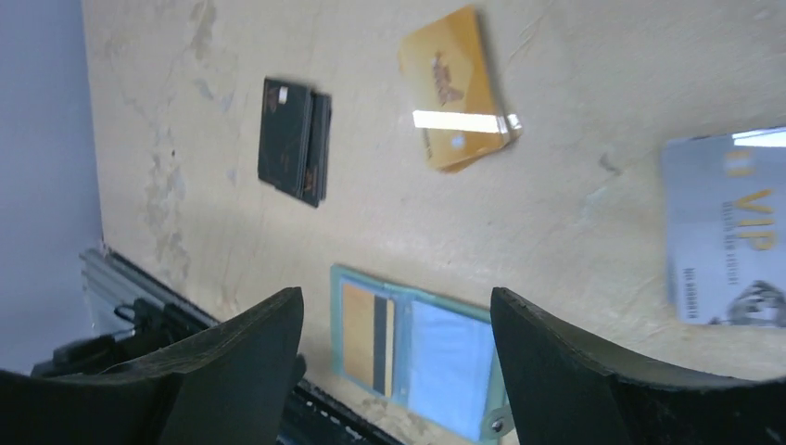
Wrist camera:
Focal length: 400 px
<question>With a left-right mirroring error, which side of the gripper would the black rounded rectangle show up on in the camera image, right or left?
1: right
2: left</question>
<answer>1</answer>
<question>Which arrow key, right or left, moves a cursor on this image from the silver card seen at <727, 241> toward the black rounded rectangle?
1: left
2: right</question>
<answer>1</answer>
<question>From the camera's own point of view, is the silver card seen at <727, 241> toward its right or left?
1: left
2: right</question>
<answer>2</answer>
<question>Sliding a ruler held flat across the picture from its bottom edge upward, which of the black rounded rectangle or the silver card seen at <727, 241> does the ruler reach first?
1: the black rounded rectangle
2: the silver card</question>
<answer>2</answer>
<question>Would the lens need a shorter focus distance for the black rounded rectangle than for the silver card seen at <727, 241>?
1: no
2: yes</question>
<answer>1</answer>
